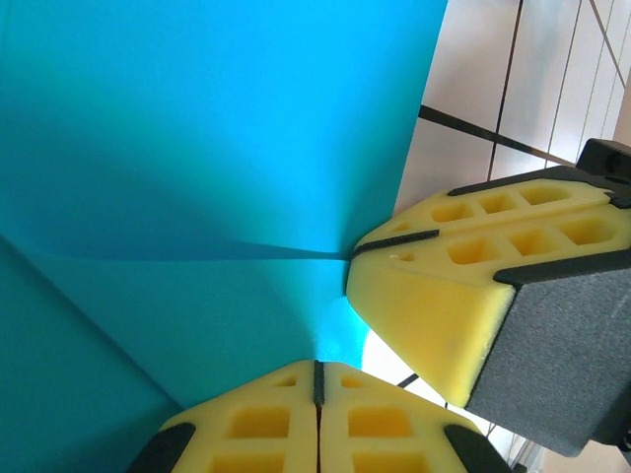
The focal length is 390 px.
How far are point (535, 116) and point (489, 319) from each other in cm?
17.9

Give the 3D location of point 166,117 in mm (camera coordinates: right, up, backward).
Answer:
(-24, 20, -64)

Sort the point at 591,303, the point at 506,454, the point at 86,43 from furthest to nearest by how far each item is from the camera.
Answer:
the point at 506,454 > the point at 591,303 > the point at 86,43

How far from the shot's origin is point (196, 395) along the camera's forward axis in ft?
0.255

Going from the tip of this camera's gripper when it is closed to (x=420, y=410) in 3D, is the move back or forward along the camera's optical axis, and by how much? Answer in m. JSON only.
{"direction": "back", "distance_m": 0.025}

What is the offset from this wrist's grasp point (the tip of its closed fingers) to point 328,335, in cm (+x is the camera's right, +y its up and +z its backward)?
(0.3, 0.8, -1.3)

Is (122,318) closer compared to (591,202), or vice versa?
(122,318)

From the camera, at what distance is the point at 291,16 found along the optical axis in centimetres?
7.5

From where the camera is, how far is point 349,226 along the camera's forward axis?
104 millimetres

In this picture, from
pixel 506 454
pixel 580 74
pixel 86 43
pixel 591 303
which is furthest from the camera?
pixel 506 454

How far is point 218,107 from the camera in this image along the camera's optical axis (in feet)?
0.229

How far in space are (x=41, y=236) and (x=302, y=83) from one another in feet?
0.182

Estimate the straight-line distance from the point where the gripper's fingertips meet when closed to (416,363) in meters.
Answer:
0.024

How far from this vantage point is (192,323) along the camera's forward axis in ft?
0.243

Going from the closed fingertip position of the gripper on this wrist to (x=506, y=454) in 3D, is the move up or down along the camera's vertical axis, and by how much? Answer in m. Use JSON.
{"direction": "down", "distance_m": 0.170}

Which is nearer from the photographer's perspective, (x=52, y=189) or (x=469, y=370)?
(x=52, y=189)

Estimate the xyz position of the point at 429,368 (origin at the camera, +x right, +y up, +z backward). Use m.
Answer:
(0.027, -0.031, -0.092)

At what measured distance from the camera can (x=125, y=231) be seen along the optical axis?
6.4 cm

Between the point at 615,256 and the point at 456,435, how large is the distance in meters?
0.048

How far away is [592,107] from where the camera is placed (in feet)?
1.069

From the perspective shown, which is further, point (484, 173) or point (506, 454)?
point (506, 454)

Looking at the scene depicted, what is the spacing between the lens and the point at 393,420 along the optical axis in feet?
0.235

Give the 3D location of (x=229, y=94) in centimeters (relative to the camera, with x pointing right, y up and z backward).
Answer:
(-1.5, 2.6, -7.0)

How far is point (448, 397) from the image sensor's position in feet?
0.296

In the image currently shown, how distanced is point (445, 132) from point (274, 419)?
0.109 metres

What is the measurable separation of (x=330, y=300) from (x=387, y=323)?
0.053 ft
